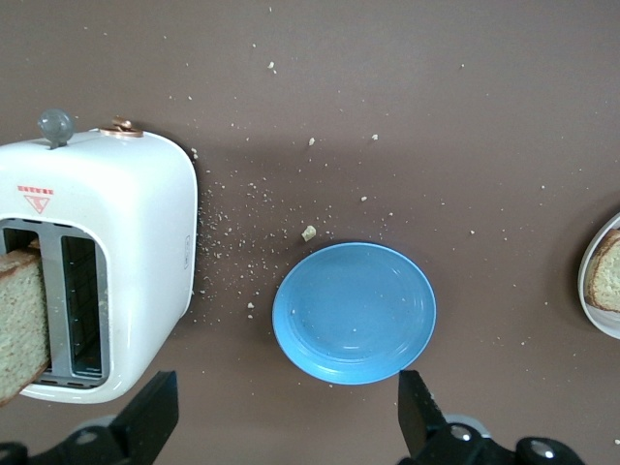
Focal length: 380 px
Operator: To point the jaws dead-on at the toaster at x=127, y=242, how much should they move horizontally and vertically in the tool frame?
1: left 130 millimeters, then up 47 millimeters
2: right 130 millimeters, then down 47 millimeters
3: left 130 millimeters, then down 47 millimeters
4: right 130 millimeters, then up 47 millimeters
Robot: 1
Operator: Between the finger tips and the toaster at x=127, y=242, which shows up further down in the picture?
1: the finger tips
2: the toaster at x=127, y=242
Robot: 1
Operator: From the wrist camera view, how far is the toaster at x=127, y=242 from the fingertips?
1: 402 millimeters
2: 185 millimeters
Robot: 2
